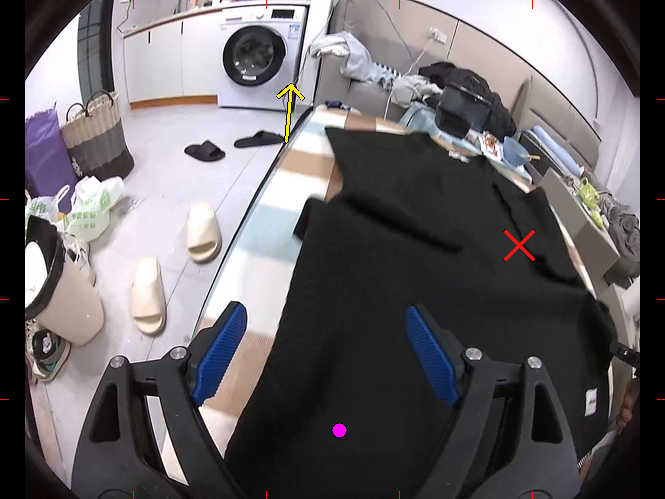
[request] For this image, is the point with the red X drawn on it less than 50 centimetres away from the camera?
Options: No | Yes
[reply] Yes
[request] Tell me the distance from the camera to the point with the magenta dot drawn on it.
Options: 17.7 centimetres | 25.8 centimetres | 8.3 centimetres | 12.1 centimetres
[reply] 12.1 centimetres
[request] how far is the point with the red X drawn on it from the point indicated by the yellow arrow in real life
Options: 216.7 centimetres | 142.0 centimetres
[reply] 216.7 centimetres
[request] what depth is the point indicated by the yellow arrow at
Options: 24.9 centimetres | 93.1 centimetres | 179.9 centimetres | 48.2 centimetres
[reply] 179.9 centimetres
